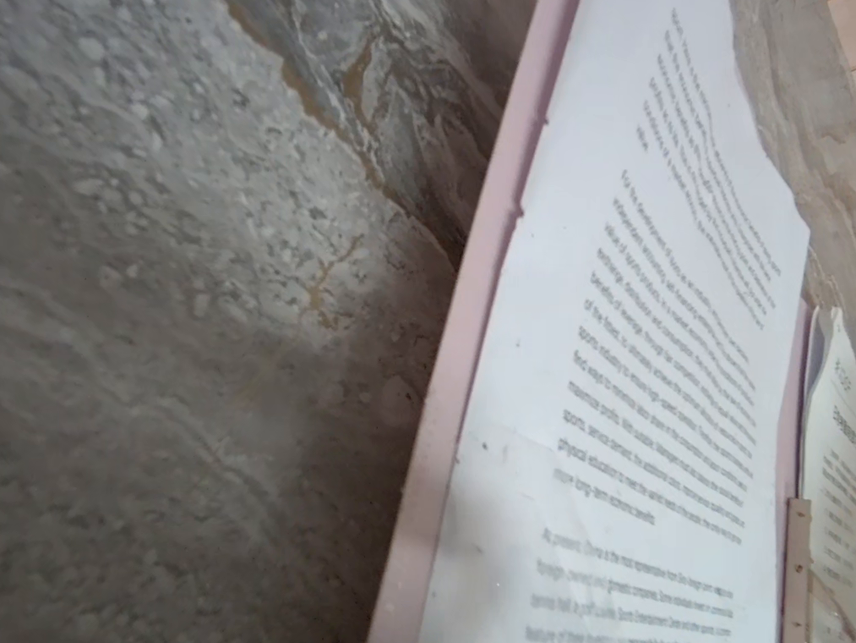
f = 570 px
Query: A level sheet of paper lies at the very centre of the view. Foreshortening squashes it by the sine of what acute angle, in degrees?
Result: 47
